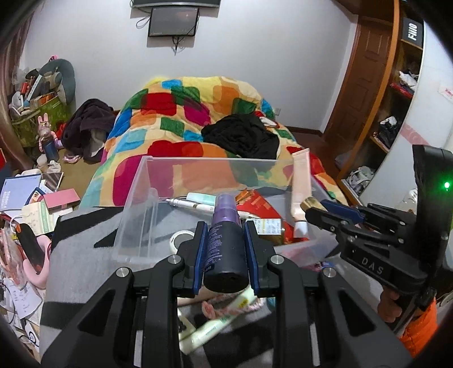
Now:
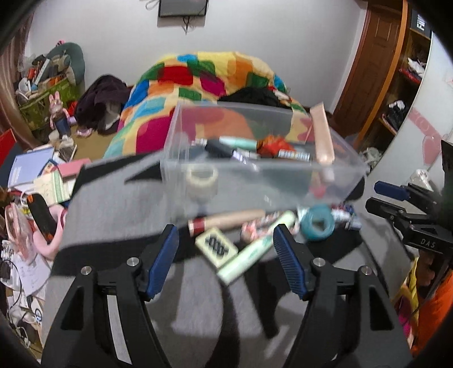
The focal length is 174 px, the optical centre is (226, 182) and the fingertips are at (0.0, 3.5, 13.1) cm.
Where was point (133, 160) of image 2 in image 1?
[104, 215]
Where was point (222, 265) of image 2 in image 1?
[181, 339]
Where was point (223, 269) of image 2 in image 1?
[182, 342]
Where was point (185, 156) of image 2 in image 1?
[151, 218]
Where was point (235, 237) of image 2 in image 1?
[195, 310]
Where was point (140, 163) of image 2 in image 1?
[112, 220]
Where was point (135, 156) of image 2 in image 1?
[107, 208]
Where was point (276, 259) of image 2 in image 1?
[234, 332]
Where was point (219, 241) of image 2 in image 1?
[177, 319]
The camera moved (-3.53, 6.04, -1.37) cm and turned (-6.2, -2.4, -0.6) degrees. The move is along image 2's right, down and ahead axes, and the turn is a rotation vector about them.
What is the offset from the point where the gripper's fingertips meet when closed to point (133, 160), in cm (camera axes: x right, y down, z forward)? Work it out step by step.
Match in image 1: (104, 215)
Lens distortion: too large to triangulate
Depth ≈ 24.4 cm
Right of the camera ≈ -14.7 cm
Down from the camera ≈ -3.6 cm
Offset = (right, down, depth) - fingertips = (-14.7, -3.6, 24.4) - (0.0, 3.5, 13.1) = (-14.7, -7.1, 11.3) cm
Would closing now pinch that exact spot? no
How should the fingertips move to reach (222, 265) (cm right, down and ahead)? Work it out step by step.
Match in image 1: (181, 339)
Lens distortion: too large to triangulate
Depth ≈ 13.7 cm
Right of the camera ≈ -0.3 cm
Down from the camera ≈ 7.1 cm
Offset = (right, down, depth) - fingertips = (-0.3, 7.1, 13.7) - (0.0, 3.5, 13.1) = (-0.3, 3.6, 0.6) cm
Would closing now pinch that exact spot? no
